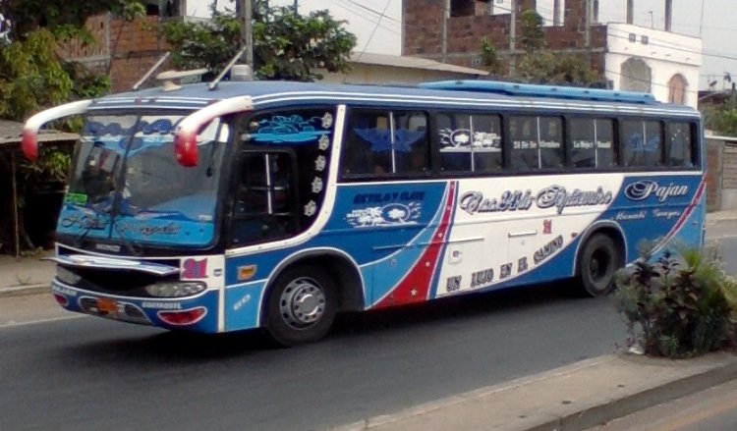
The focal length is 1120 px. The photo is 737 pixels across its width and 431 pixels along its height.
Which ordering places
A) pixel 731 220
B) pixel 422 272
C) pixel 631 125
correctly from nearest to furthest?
pixel 422 272 < pixel 631 125 < pixel 731 220

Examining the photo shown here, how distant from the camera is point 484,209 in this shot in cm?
1238

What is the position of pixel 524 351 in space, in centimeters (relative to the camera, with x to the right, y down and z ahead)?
(149, 130, 1069)

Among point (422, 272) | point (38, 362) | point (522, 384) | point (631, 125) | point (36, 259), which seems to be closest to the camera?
point (522, 384)

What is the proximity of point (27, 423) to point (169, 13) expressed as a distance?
2298 centimetres

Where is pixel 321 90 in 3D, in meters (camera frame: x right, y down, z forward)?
(-0.44, -1.18, 10.59)

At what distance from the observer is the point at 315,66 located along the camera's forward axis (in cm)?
2253

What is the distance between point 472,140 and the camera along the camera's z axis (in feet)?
40.3

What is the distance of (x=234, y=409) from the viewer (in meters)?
8.21

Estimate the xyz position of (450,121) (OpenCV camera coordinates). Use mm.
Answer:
(881, -1012, 12008)

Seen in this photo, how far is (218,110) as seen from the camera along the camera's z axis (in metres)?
9.47

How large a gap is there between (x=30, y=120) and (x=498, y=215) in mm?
5138

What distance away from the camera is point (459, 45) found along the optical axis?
41.8m

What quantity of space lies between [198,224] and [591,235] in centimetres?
619

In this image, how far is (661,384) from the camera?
8312 millimetres

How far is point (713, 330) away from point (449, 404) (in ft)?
9.27

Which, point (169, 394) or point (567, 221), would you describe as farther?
point (567, 221)

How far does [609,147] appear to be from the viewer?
14.2m

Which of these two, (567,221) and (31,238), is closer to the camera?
(567,221)

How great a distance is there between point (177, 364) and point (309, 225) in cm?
175

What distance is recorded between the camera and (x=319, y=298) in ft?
35.1

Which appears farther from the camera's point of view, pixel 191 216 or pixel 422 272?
pixel 422 272

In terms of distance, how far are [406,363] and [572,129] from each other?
4.79m
